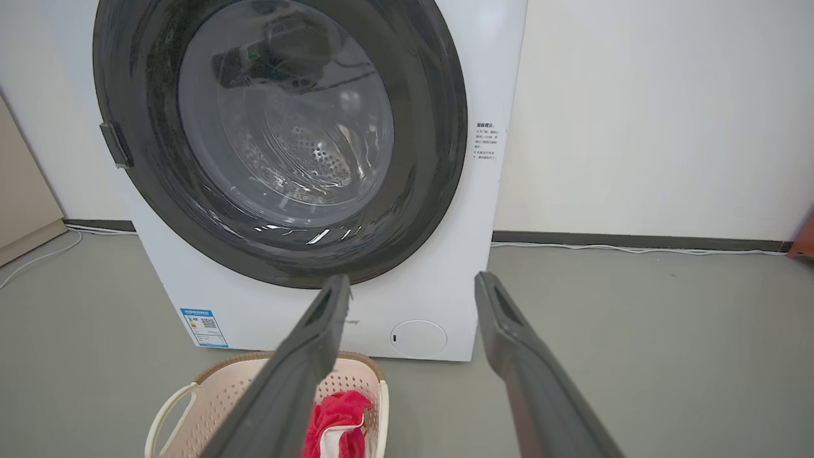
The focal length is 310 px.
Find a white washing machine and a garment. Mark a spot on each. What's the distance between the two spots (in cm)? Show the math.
White washing machine: at (306, 113), depth: about 44.5 cm
Garment: at (334, 436), depth: about 42.9 cm
Offset across the image: about 45.3 cm
Depth offset = 44.5 - 42.9 = 1.6 cm
Straight-line distance = sqrt(offset across the image^2 + depth offset^2) = sqrt(45.3^2 + 1.6^2) = 45.3 cm
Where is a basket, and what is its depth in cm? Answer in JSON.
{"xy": [216, 390], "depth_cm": 48.3}
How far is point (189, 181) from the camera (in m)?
0.46
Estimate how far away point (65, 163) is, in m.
0.99
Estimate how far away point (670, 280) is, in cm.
82.8
